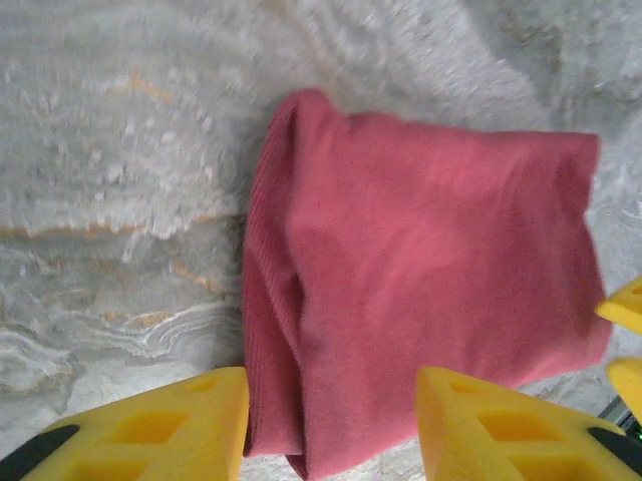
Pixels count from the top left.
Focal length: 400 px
**Please say distance from gripper finger tip until the cloth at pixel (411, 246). Tell me briefly.**
About 105 millimetres straight-line.

